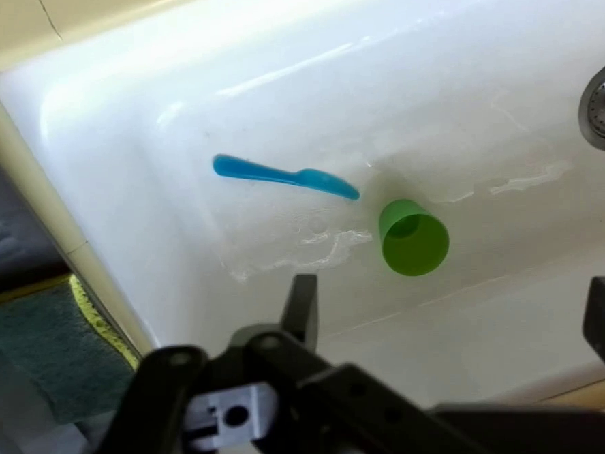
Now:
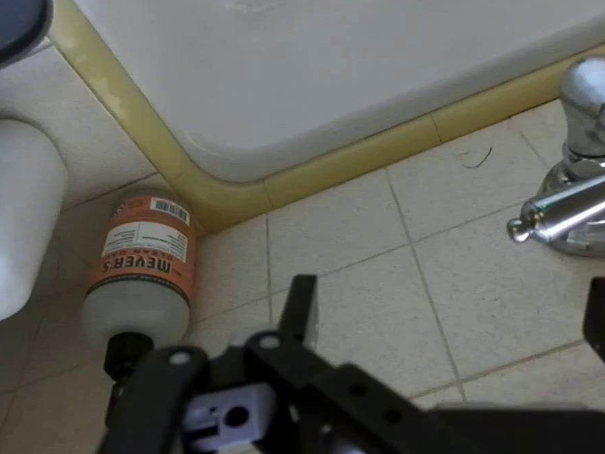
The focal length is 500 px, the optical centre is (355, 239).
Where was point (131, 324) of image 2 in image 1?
out of view
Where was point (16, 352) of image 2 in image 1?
out of view
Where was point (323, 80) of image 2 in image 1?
hidden
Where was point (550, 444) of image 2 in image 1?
on the gripper
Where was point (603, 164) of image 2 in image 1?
out of view
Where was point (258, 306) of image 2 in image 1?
out of view
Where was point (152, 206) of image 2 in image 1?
out of view
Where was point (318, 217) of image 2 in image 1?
out of view
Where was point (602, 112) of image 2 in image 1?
out of view
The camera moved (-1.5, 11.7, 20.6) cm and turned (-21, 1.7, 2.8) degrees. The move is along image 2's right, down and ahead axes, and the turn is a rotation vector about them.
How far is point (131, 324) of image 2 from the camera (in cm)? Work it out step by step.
Same point in image 1: out of view, so can't triangulate
Estimated depth ≈ 31.5 cm
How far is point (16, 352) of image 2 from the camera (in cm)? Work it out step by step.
Same point in image 1: out of view, so can't triangulate
Estimated depth ≈ 41.4 cm
